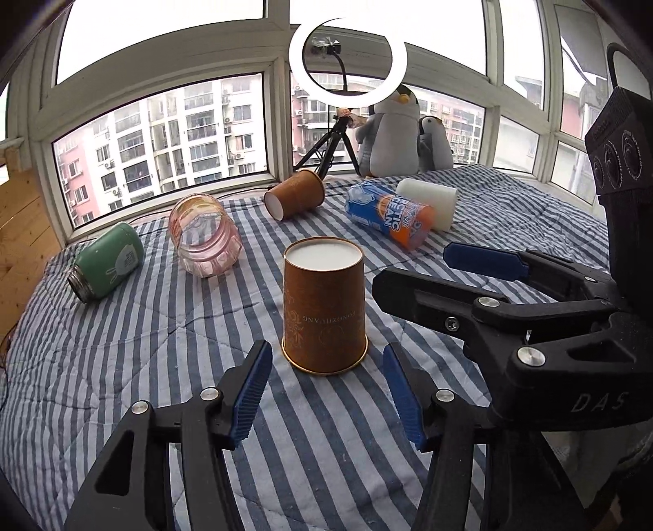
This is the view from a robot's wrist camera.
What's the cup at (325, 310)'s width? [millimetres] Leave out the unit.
57
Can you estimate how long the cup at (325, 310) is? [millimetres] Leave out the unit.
106
